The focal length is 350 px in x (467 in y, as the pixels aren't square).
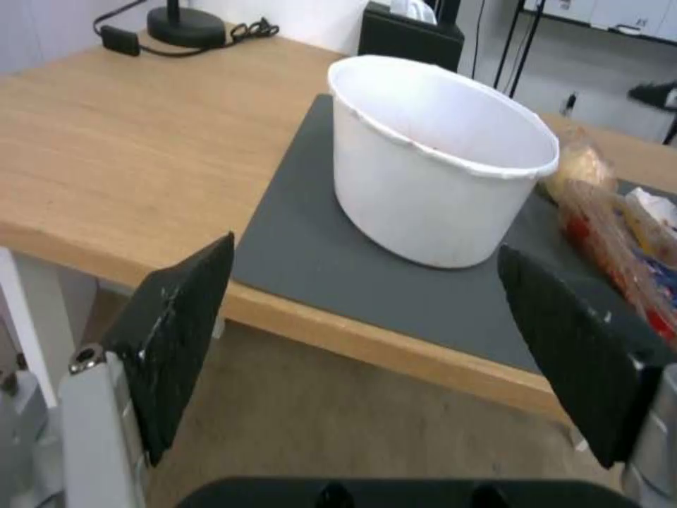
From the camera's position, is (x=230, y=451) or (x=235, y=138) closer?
(x=235, y=138)

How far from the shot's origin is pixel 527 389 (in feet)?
0.879

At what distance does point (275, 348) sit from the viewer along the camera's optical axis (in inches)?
47.53

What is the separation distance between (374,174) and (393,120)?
175mm

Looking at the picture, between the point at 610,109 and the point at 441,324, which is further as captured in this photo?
the point at 610,109

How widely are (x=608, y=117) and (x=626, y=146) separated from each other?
2.685 metres

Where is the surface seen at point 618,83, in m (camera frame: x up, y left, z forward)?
(1.002, -2.204, 2.677)

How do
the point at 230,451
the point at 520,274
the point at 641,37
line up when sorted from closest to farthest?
the point at 520,274, the point at 230,451, the point at 641,37

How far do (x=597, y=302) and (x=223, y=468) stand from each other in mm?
1020

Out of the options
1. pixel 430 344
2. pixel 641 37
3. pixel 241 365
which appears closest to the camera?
pixel 430 344

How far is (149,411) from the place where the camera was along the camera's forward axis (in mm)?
77

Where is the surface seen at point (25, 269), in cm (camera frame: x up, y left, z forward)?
(-1.2, 31.4, 34.0)

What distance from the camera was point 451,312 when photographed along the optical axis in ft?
0.982

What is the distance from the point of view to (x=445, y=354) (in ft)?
0.895

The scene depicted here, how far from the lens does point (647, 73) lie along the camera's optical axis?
259.3 centimetres

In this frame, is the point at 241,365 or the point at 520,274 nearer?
the point at 520,274

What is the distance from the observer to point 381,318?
0.920 ft

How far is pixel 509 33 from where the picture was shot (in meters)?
2.480

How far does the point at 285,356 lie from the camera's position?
1190 mm

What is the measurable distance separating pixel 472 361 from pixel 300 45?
0.701 m

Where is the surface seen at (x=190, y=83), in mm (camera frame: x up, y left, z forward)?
(198, 230, 530)

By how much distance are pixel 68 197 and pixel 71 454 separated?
330 millimetres

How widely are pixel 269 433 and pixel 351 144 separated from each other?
87.1 cm
